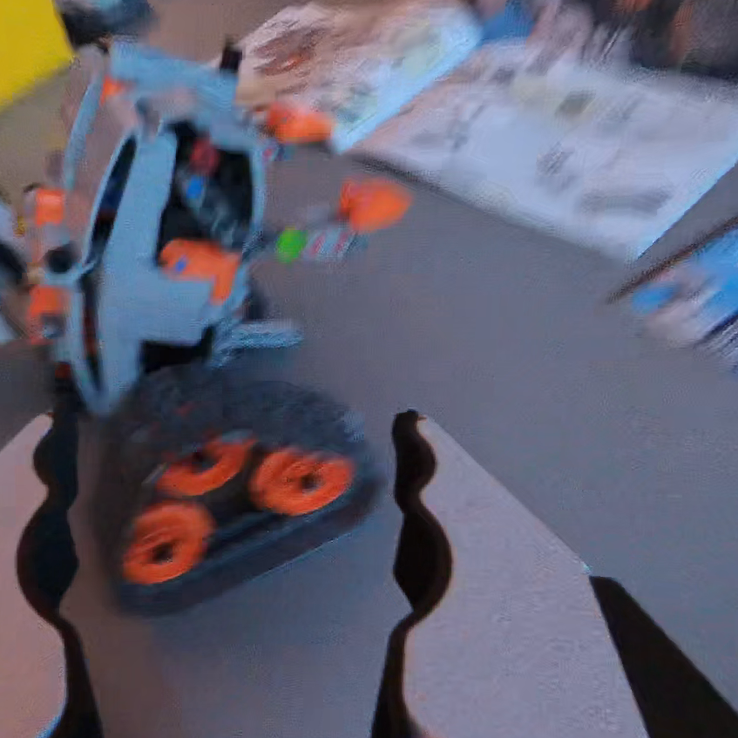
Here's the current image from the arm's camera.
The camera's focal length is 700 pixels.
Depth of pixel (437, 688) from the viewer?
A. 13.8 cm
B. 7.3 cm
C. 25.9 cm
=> B.
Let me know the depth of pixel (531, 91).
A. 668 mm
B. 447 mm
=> B.
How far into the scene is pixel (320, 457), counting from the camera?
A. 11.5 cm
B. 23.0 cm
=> B.
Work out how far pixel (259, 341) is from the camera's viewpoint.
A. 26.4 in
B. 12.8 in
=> B.
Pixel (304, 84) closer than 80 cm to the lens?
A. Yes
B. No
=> A.
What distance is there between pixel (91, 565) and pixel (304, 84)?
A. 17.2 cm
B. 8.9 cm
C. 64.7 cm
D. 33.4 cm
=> D.
